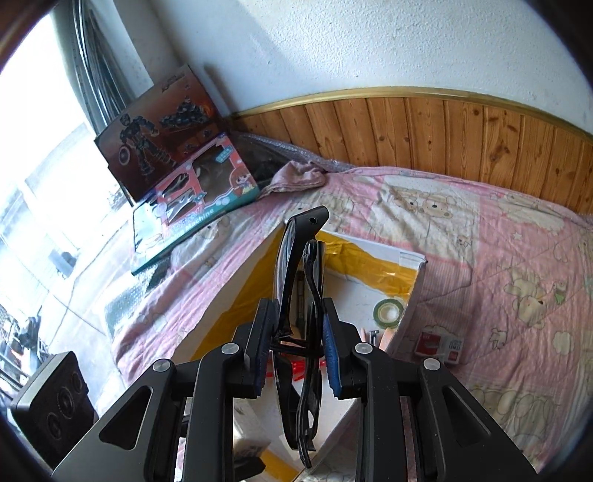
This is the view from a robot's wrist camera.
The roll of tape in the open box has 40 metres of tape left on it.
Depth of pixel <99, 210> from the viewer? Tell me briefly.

Pixel <99, 210> is at a depth of 3528 millimetres.

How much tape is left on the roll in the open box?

There are 40 metres of tape left on the roll.

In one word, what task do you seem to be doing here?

Packing

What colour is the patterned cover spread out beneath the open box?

Mostly pink

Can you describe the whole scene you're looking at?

A black gripper is held over an open white box with yellow-brown tape on it, which rests on a pink patterned cover. Two colourful boxes lean together near a bright window on the left. Behind the cover is a curved band of wood panelling below a pale wall.

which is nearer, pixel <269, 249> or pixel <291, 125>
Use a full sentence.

Measured from the camera, the closer of pixel <269, 249> and pixel <291, 125> is pixel <269, 249>.

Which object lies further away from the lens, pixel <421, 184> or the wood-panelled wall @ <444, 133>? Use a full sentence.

Of pixel <421, 184> and the wood-panelled wall @ <444, 133>, the one with the larger depth is pixel <421, 184>.

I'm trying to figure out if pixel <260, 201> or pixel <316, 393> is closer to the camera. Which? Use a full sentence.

In this photo, of pixel <260, 201> and pixel <316, 393>, the one closer to the camera is pixel <316, 393>.

